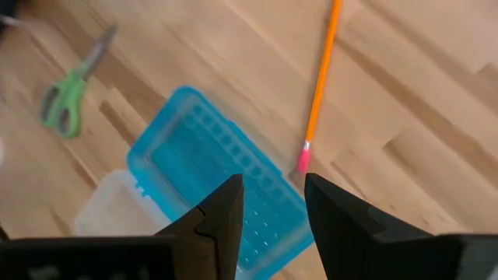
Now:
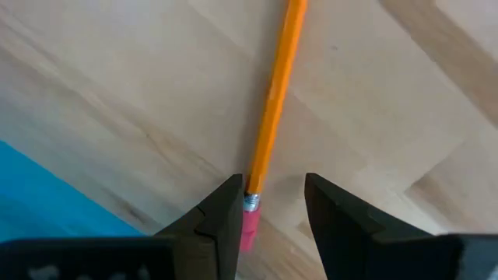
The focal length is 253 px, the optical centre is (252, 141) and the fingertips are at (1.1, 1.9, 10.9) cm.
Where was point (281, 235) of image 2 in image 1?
[323, 167]
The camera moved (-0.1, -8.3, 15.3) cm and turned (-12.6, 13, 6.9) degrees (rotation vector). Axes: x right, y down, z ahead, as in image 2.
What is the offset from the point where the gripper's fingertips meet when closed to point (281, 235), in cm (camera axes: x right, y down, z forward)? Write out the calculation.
Same point in image 1: (323, 167)
Lens distortion: small
Corrected for the turn = (323, 167) rotated by (12.6, -13, -6.9) degrees = (263, 106)
Parallax in y = 106 - 235 = -129 px
Pixels from centre = 106 - 141 = -35 px
Depth = (focal length · move down - pixels from centre · move ahead) / parallax = (253 · (-8.3) - (-35) · 15.3) / (-129) = (-2099.9 - (-535.5)) / (-129) = -1564.4 / (-129) = 12.1 cm
Right of the camera = (x - centre x) · depth / focal length = (281 - 252) · 12.1 / 253 = 1.4 cm
Down from the camera = (y - centre y) · depth / focal length = (235 - 141) · 12.1 / 253 = 4.5 cm
Offset = (right, down, depth) - fingertips = (1.4, 4.5, 12.1) - (1.1, 1.9, 10.9) = (0.3, 2.6, 1.2) cm
Would closing now pinch that exact spot? no
